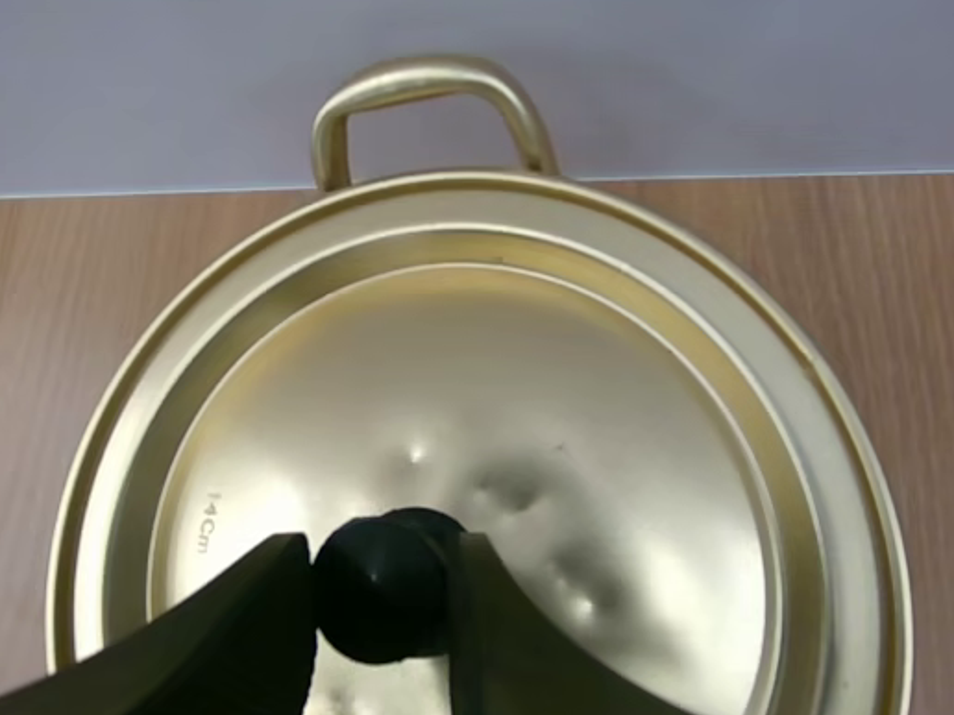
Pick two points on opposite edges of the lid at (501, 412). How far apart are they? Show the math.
Physical size ≈ 15.8 cm
Endpoints: (143, 339), (886, 491)
Size in pixels = sqrt((886 - 143)^2 + (491 - 339)^2) = 758 px
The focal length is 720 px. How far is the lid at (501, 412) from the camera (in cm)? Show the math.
Distance = focal length * physical size / size in pixels = 720 * 15.8 / 758 = 15.0 cm
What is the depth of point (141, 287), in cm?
26.7
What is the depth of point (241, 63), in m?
0.19
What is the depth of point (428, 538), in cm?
12.0
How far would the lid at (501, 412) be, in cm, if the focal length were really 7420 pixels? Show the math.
Distance = focal length * physical size / size in pixels = 7420 * 15.8 / 758 = 154.7 cm
